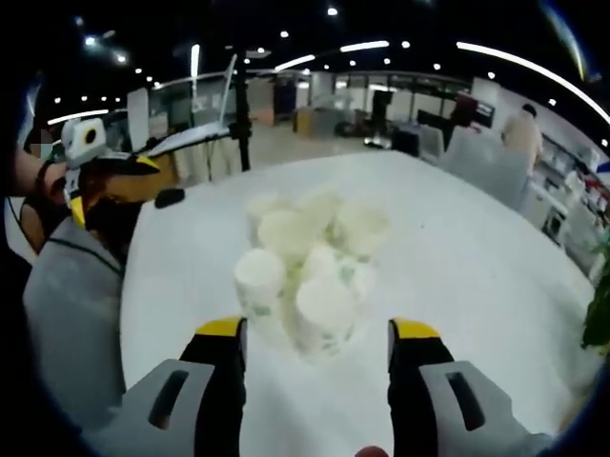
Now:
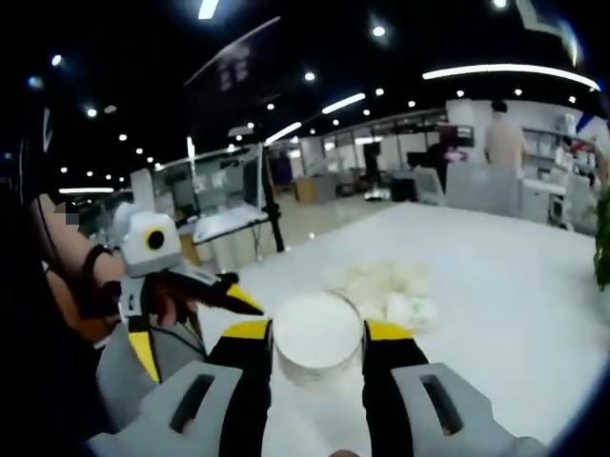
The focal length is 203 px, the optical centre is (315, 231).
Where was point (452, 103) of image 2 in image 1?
[480, 81]
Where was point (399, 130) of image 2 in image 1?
[417, 88]
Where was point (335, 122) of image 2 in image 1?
[352, 63]
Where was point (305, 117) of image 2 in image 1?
[320, 51]
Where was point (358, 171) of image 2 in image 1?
[364, 115]
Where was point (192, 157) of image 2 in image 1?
[194, 76]
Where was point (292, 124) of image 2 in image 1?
[305, 55]
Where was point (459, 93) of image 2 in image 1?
[490, 75]
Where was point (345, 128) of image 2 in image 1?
[361, 71]
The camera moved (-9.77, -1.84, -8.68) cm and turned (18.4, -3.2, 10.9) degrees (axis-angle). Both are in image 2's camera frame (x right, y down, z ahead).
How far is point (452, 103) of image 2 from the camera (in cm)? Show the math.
In image 1: (480, 81)
Lens distortion: too large to triangulate
Estimated depth ≈ 338.7 cm
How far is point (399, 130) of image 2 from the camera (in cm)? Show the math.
In image 1: (417, 88)
Lens distortion: too large to triangulate
Estimated depth ≈ 489.5 cm
